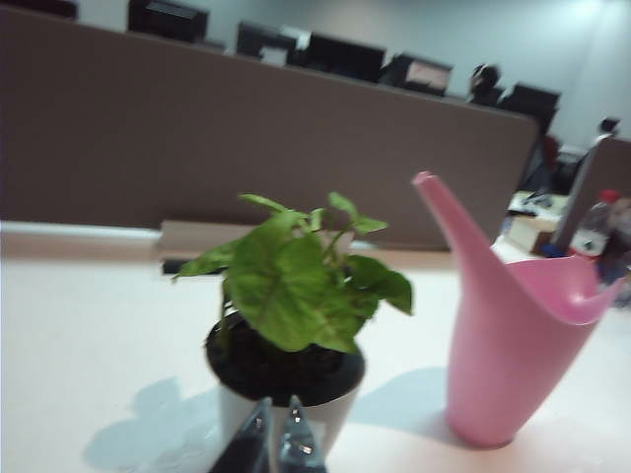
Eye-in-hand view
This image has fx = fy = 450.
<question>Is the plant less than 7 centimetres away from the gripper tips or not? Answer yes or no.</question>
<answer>no</answer>
